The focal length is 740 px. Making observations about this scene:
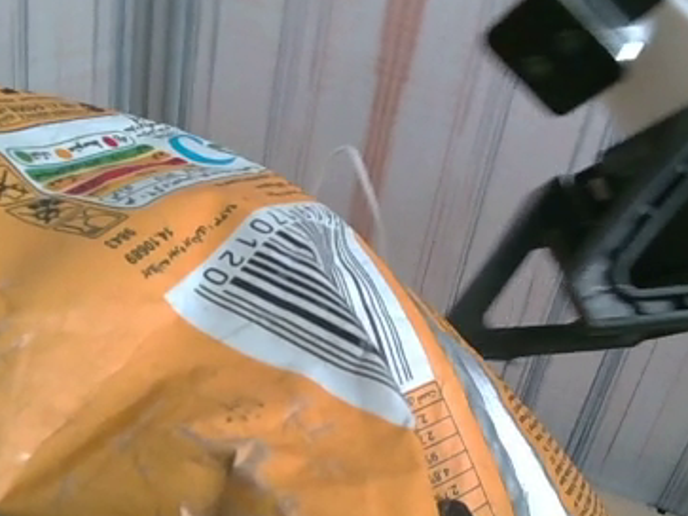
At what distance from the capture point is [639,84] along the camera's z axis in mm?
236

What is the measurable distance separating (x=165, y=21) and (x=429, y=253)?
1.183 feet

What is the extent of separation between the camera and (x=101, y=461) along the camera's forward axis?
73 mm

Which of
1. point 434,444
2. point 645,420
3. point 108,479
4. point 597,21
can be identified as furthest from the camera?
point 645,420

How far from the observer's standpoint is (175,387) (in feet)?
0.26

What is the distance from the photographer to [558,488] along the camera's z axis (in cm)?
11.7

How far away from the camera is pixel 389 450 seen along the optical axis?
75mm

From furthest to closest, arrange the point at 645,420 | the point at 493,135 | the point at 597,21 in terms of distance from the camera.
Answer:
1. the point at 645,420
2. the point at 493,135
3. the point at 597,21

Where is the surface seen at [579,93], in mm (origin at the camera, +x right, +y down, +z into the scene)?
(79, -55, 244)

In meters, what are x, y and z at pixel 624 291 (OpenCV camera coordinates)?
(0.072, 0.008, 0.184)

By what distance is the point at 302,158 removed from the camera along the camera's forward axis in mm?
797

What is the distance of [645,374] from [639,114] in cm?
57.3

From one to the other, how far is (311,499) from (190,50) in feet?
2.57

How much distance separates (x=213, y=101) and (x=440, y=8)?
0.875ft

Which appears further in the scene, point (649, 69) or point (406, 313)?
point (649, 69)

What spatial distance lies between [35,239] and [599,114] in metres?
0.66

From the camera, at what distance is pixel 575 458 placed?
2.651 ft

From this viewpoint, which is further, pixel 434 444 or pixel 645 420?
pixel 645 420

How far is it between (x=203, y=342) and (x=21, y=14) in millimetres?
655

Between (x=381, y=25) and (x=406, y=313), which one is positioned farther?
(x=381, y=25)

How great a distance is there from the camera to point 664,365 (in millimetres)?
733

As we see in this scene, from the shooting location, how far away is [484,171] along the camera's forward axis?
0.73 meters

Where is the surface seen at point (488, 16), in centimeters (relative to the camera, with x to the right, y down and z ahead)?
(13.3, -22.3, 67.8)
